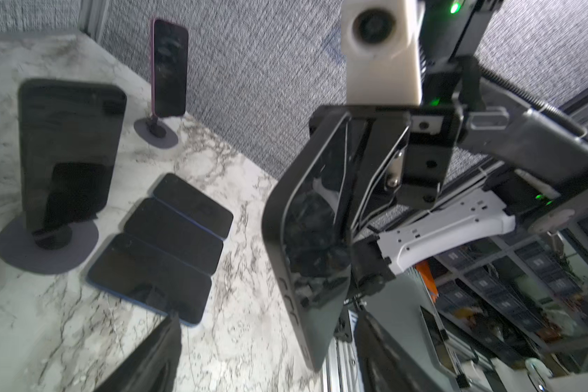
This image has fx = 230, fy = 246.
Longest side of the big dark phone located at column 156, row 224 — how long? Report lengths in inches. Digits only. 5.7
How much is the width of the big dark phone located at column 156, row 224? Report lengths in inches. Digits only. 2.4
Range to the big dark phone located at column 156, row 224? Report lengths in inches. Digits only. 13.9
